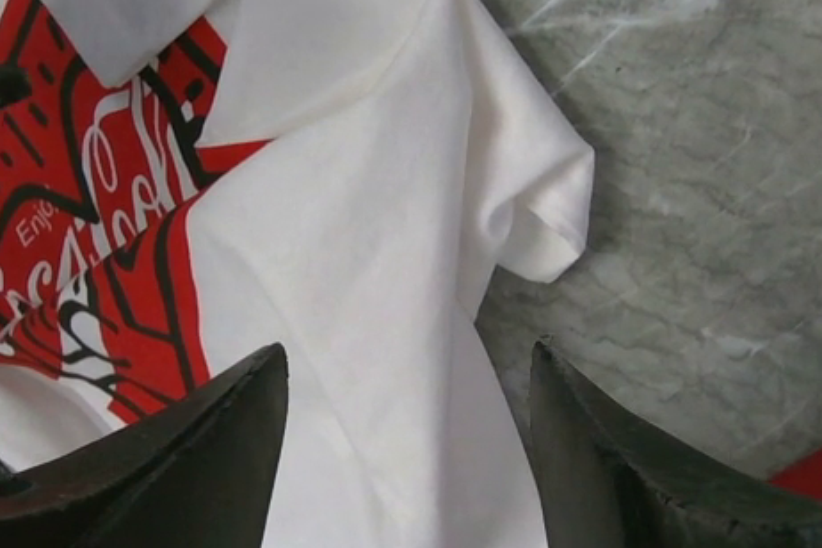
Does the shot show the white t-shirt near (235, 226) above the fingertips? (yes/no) Yes.
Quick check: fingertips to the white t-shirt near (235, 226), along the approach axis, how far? 74 millimeters.
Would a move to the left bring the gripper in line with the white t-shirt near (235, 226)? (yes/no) Yes.
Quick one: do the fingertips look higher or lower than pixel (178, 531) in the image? Higher.
